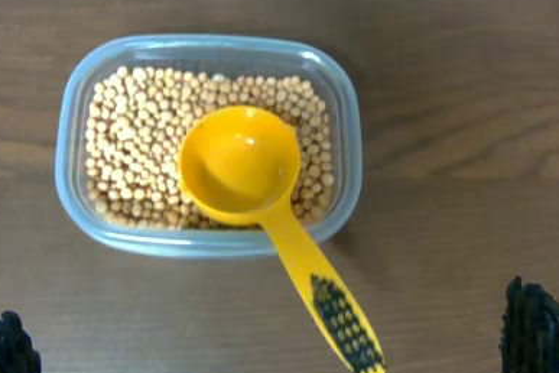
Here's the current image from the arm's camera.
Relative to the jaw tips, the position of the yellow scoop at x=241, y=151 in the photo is higher.
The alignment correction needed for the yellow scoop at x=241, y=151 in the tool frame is 6 mm left and 26 mm down.
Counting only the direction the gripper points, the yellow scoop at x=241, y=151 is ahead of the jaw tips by 179 mm.
